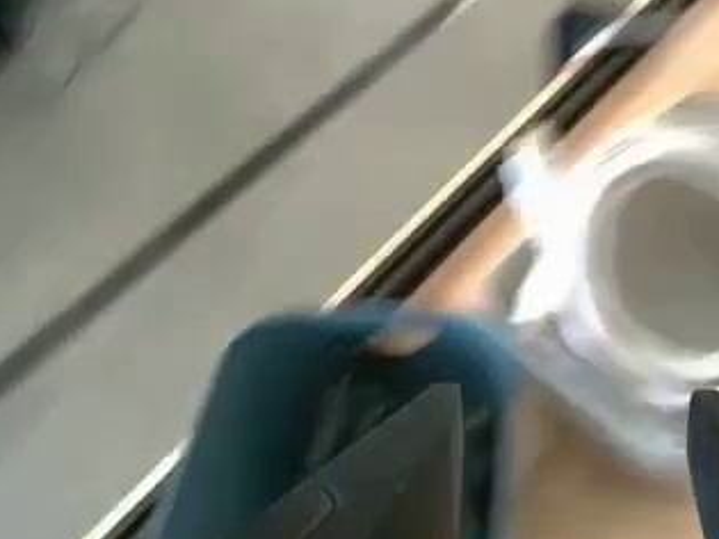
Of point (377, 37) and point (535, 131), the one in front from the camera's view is point (535, 131).
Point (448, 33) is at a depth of 2.1 m.
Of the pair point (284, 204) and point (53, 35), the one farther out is point (53, 35).
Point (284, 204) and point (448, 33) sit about 0.7 m from each other.
